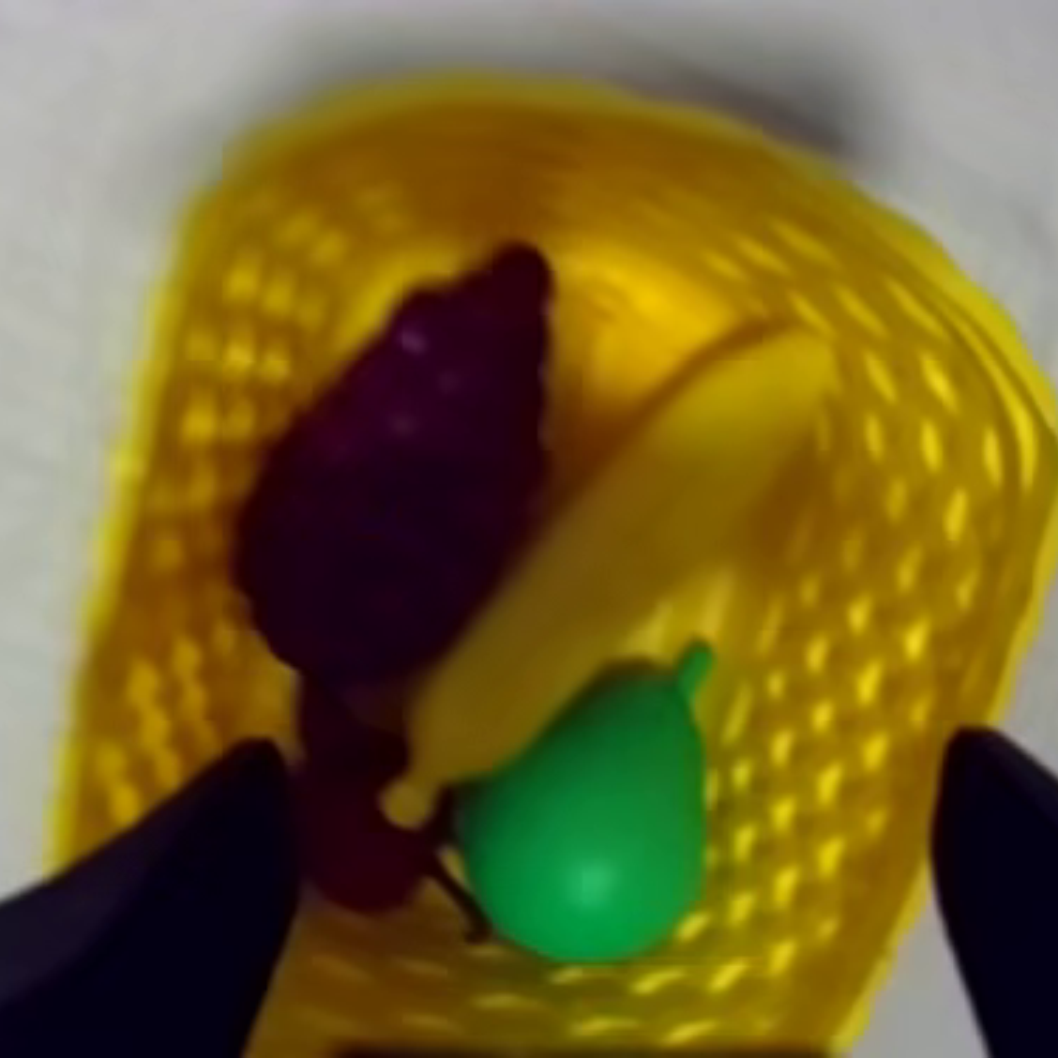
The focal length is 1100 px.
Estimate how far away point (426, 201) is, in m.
0.217
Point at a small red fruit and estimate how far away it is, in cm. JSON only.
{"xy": [355, 825], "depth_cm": 24.9}
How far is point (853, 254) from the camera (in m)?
0.205
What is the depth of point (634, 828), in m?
0.254
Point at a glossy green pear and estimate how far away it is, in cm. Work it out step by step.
Pixel: (592, 825)
Endpoints: (575, 964), (585, 685)
Span in pixels = sqrt((585 - 575)**2 + (964 - 685)**2) = 279 px
Real span ~ 7.0 cm
Distance from the camera = focal length * real span / span in pixels = 1100 * 7.0 / 279 = 27.6 cm
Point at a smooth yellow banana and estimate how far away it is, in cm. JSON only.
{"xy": [626, 538], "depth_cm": 26.3}
